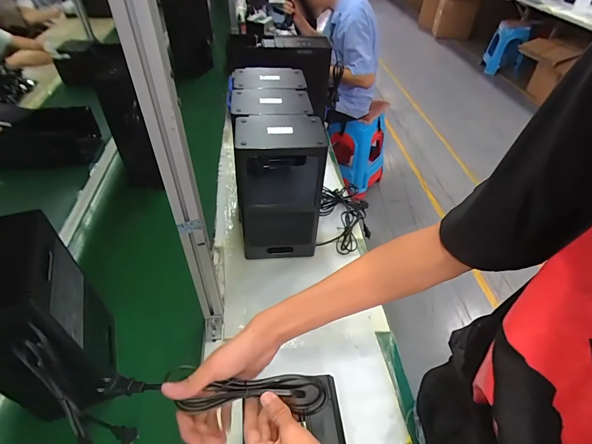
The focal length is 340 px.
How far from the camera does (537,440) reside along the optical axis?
0.28m

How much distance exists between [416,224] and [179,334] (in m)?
1.75

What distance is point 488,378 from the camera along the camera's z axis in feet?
1.06

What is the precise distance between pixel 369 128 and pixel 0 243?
5.906ft

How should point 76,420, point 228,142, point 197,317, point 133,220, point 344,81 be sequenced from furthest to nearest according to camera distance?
point 344,81 > point 228,142 > point 197,317 > point 133,220 > point 76,420

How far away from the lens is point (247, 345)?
39.7cm

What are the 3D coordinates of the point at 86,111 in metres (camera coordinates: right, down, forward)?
(-0.815, -0.431, 1.321)

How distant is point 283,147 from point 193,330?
0.78m

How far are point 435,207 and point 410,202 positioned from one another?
0.20m

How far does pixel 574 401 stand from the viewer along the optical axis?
250 mm

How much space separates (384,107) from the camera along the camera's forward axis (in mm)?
2115

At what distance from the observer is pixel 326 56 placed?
1202 mm

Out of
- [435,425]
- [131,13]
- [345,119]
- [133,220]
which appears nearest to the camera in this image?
[131,13]

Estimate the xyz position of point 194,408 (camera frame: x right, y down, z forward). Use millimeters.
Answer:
(-114, 209, 380)

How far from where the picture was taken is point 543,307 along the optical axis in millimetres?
280

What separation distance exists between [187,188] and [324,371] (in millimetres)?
476

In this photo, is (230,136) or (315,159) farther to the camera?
(230,136)

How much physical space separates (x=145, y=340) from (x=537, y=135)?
1.15 m

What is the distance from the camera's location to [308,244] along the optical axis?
89.9 cm

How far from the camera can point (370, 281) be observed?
0.40 metres

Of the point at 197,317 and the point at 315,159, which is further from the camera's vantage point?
the point at 197,317

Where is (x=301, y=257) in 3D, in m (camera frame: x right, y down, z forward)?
(0.016, 0.099, 0.941)
